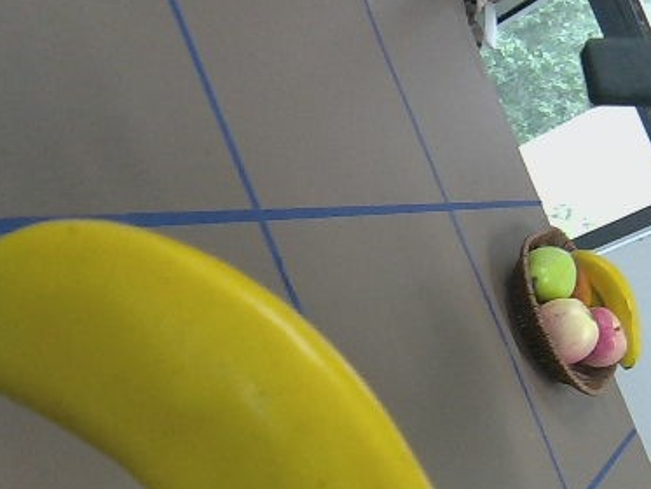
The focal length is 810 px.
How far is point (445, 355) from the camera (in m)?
0.838
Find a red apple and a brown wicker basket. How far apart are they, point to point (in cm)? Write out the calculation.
Red apple: at (569, 325), depth: about 100.3 cm
Brown wicker basket: at (585, 378), depth: about 109.8 cm
Offset across the image: about 8.3 cm
Depth offset = 109.8 - 100.3 = 9.5 cm
Total distance = sqrt(offset across the image^2 + depth offset^2) = sqrt(8.3^2 + 9.5^2) = 12.6 cm
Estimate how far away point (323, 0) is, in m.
0.884
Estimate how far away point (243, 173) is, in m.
0.649
